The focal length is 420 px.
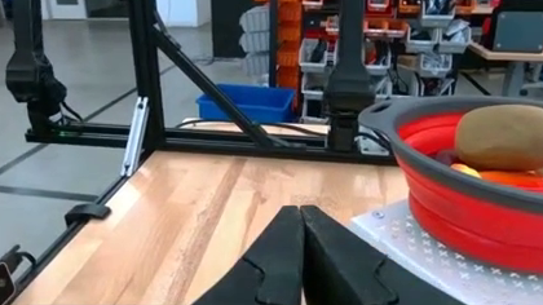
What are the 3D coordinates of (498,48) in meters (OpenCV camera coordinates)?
(1.127, -0.518, 2.096)

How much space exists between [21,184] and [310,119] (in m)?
1.74

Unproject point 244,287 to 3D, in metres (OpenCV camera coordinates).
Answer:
(-0.004, 0.020, 0.063)

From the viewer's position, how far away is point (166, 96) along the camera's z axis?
369.4 centimetres

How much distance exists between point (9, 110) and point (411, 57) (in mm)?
3293

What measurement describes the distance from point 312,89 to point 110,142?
5.505ft

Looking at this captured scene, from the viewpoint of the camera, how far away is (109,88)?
383.9 centimetres

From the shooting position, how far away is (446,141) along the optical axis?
1.281 ft

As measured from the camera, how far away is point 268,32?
8.910ft

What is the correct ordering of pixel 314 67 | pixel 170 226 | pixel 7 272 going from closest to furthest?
pixel 7 272
pixel 170 226
pixel 314 67

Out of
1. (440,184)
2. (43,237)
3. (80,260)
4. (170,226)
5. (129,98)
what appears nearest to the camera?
(440,184)

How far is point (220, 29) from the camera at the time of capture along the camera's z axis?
15.240 feet

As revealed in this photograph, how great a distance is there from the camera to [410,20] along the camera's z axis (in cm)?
217.9

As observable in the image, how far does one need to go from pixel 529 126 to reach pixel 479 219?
0.268 ft

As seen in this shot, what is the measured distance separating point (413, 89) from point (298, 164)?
1766mm

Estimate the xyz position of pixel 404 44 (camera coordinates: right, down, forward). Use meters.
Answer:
(0.710, -0.581, 2.258)

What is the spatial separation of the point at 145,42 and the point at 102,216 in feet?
1.03

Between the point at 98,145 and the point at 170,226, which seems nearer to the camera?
the point at 170,226

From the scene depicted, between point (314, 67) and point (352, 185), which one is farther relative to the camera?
point (314, 67)

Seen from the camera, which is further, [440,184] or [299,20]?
[299,20]

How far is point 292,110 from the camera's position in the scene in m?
2.54

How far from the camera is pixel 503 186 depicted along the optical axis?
0.24 metres

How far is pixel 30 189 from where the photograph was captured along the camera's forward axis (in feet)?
7.59
